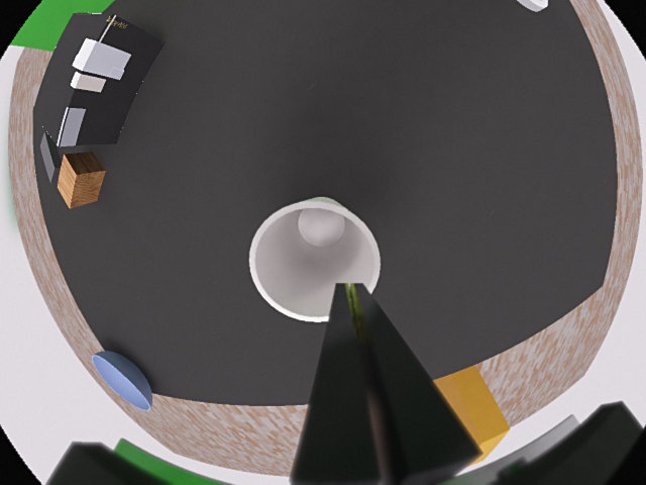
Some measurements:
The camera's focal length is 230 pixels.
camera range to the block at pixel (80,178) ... 15.2 centimetres
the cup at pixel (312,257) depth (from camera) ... 18.7 centimetres
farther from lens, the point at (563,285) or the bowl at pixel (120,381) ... the bowl at pixel (120,381)
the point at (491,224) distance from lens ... 19.8 centimetres
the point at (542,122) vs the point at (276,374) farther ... the point at (276,374)
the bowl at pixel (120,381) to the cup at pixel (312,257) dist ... 55.3 centimetres
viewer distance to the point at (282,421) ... 171.4 centimetres
